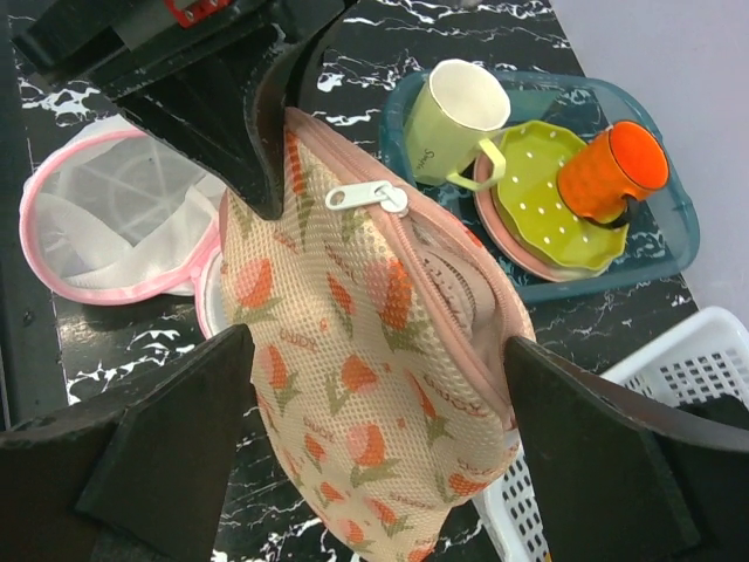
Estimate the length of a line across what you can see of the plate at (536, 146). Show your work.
Physical size ≈ 18.9 cm
Edge pixels: (515, 126), (589, 269)
Apparent size = √((589 − 515)² + (269 − 126)²) = 161 px
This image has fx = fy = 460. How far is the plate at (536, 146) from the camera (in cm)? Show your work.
Distance from the camera = focal length × physical size / apparent size = 460 × 18.9 / 161 = 54.0 cm
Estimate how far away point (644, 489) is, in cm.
7.1
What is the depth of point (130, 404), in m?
0.086
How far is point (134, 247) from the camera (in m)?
0.368
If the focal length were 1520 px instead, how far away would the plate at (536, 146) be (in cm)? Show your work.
Distance from the camera = focal length × physical size / apparent size = 1520 × 18.9 / 161 = 178.4 cm
